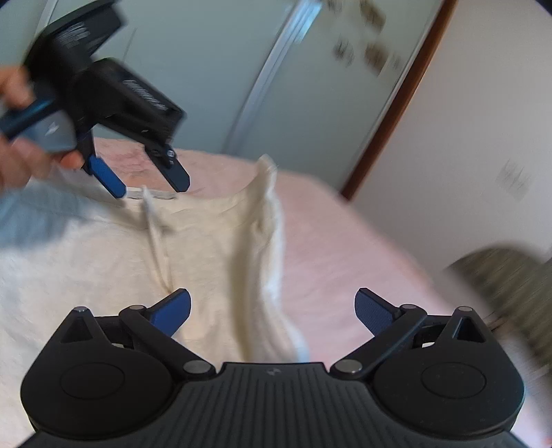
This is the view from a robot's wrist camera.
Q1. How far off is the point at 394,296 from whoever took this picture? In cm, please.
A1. 39.7

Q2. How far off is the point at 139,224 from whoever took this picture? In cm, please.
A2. 25.5

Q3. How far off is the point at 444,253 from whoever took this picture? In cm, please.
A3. 109.9

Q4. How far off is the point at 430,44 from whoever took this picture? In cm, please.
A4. 102.6

